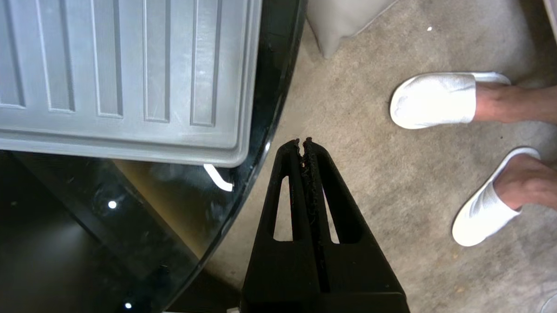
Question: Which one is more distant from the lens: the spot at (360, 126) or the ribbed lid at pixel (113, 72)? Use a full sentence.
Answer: Measured from the camera, the farther of the spot at (360, 126) and the ribbed lid at pixel (113, 72) is the spot at (360, 126).

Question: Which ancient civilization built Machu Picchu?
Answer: Machu Picchu was built by the Inca in the 15th century.

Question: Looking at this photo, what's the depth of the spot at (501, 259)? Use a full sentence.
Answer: From the look of it, the spot at (501, 259) is 79.0 centimetres from the camera.

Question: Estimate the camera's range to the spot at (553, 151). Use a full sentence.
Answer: The spot at (553, 151) appears at a camera distance of 71.1 centimetres.

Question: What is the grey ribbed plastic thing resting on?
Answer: It is resting on a dark, glossy table with a curved edge.

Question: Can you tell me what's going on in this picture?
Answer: A black two-fingered gripper points down over a speckled floor, with a grey ribbed plastic piece on a dark glossy table to the left and someone's feet in white shoes to the right.

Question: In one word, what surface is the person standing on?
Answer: Floor

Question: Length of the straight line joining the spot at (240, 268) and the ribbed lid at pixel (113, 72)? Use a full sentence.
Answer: From the spot at (240, 268) to the ribbed lid at pixel (113, 72) it is 62.9 centimetres.

